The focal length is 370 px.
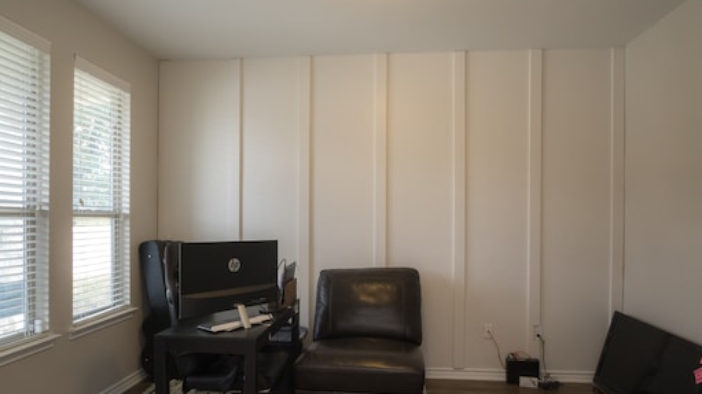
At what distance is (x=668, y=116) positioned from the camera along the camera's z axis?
101 inches

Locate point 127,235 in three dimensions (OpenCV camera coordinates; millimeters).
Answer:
(-1782, 308, 2978)

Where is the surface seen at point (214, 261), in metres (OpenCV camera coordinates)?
(-0.81, 0.39, 2.22)

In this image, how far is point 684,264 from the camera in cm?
238

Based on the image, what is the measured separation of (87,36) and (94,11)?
0.19 m

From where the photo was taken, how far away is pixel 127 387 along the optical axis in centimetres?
290

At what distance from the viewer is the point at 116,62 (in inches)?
114

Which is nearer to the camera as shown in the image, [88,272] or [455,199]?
[88,272]

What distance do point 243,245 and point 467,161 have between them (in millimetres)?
1950

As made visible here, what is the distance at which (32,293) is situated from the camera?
2.18 m

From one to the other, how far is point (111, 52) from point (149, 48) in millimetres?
422

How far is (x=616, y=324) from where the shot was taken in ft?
9.47

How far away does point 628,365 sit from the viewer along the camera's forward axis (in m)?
2.63

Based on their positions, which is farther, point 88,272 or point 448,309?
point 448,309

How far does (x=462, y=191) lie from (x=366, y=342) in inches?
57.2

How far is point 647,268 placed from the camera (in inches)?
108

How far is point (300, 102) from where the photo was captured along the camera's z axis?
10.8 ft

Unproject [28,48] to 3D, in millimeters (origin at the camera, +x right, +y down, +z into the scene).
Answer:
(-1852, -850, 2176)

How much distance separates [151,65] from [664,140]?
13.5ft

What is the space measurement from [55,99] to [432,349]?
3.25 metres
